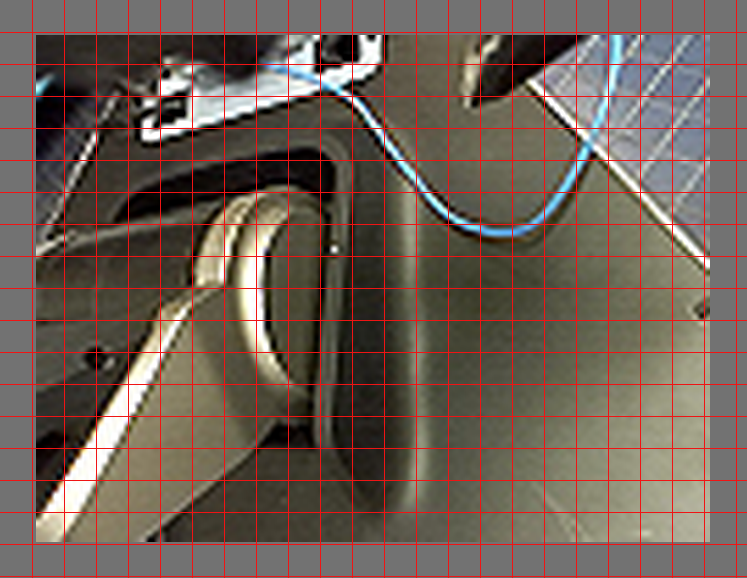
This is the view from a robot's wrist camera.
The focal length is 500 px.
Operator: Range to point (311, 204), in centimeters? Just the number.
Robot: 27.7
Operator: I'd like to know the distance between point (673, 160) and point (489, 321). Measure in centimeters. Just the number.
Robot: 42.1
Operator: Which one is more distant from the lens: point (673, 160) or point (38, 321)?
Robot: point (673, 160)
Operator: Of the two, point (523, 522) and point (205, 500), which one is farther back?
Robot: point (205, 500)
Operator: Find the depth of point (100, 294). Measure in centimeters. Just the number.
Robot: 25.8
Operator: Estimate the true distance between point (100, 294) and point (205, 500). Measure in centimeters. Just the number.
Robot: 18.0
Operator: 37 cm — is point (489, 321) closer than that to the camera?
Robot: yes
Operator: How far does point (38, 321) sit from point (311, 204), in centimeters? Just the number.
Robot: 15.7
